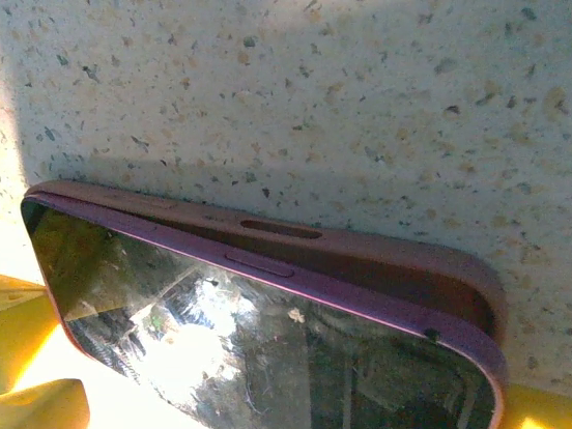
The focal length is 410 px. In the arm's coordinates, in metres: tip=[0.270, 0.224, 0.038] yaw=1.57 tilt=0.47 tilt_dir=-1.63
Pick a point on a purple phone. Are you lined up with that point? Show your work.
Purple phone: pixel (358, 389)
Where the gripper would land: (287, 376)
Error right in the picture ≈ 0.018 m
Error up in the picture ≈ 0.005 m, after correcting for the viewing angle (in raw pixels, the point is below the landing spot)
Picture right, in the arm's axes = (cos(yaw), sin(yaw)) = (cos(1.57), sin(1.57)) = (0.001, 1.000)
Picture up, in the arm's axes = (-sin(yaw), cos(yaw)) = (-1.000, 0.001)
Move = error right × picture right + error up × picture up = 0.018 × (0.001, 1.000) + 0.005 × (-1.000, 0.001) = (-0.005, 0.018) m
New position = tip + move = (0.270, 0.224) + (-0.005, 0.018) = (0.265, 0.242) m
Length of the move = √((-0.005)² + 0.018²) = 0.019 m
Lined up (within 0.02 m)? 0.019 < 0.02, so yes
